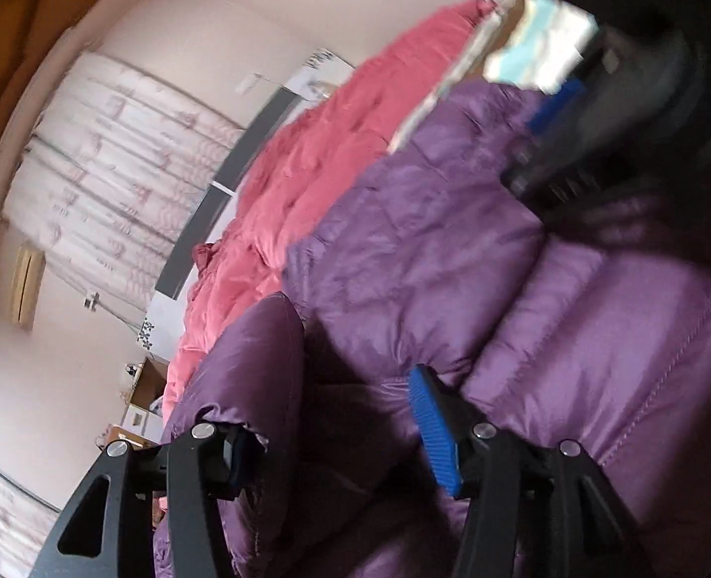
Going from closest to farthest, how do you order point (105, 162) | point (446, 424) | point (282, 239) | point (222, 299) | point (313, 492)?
point (446, 424) < point (313, 492) < point (282, 239) < point (222, 299) < point (105, 162)

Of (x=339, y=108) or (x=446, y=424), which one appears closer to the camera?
(x=446, y=424)

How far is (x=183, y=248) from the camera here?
1.945 metres

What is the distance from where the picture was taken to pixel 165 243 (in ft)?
6.287

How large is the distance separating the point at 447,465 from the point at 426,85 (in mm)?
614

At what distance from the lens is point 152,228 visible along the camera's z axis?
184.9 cm

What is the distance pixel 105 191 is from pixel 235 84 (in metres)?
1.259

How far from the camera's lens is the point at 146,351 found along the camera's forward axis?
80.19 inches

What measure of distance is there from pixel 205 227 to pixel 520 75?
2.170 metres

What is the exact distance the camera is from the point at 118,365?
198.0 cm

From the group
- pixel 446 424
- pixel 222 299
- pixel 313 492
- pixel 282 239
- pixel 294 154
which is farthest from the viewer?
pixel 294 154

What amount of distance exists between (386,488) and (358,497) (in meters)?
0.016

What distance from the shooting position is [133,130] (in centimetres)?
158.5

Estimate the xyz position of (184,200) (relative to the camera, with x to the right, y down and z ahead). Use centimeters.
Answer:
(-122.2, -65.0, 189.5)

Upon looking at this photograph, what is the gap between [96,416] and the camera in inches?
61.85

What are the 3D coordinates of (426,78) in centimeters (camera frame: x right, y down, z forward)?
(14.5, -41.9, 49.6)

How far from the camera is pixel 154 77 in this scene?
1.540 m

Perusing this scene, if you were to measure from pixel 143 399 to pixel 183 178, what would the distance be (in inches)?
66.20

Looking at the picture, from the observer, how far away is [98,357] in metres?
1.902

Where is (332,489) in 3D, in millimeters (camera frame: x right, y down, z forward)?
(-9, 81, 105)

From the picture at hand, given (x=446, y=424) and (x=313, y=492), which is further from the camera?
(x=313, y=492)

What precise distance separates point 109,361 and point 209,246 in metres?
1.457
